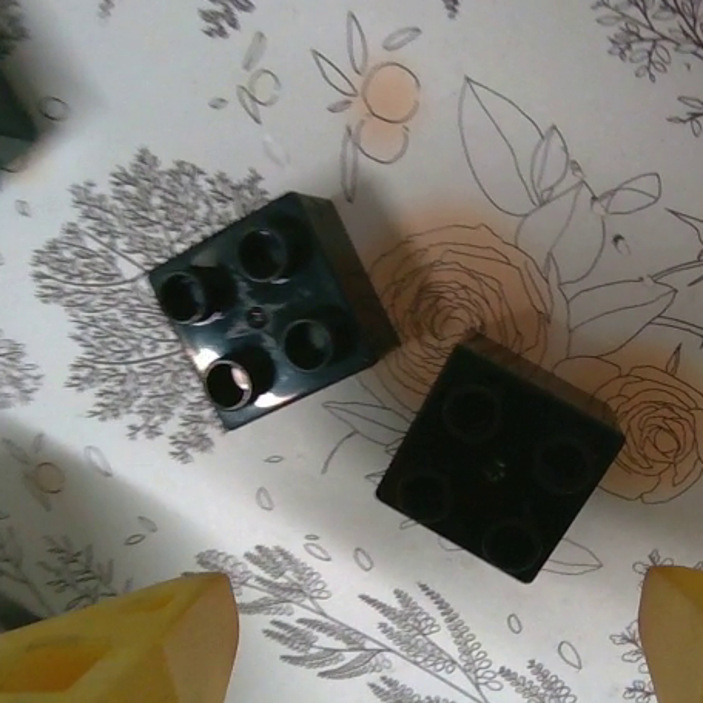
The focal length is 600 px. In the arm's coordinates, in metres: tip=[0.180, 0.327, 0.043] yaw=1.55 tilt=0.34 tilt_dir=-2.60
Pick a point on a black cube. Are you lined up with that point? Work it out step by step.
Black cube: at (504, 454)
Going straight down, the gripper lands at: (449, 565)
Offset right in the image ≈ 0.010 m
Offset up in the image ≈ 0.021 m
Image right, in the arm's axes = (cos(yaw), sin(yaw)) = (cos(1.55), sin(1.55)) = (0.021, 1.000)
Image up, in the arm's axes = (-sin(yaw), cos(yaw)) = (-1.000, 0.021)
Move = offset right · image right + offset up · image up = 0.010 · (0.021, 1.000) + 0.021 · (-1.000, 0.021) = (-0.021, 0.010) m
Target = tip + move = (0.180, 0.327) + (-0.021, 0.010) = (0.159, 0.337) m
Length of the move = √((-0.021)² + 0.010²) = 0.023 m
Lined up (within 0.02 m)? 0.023 ≥ 0.02, so no
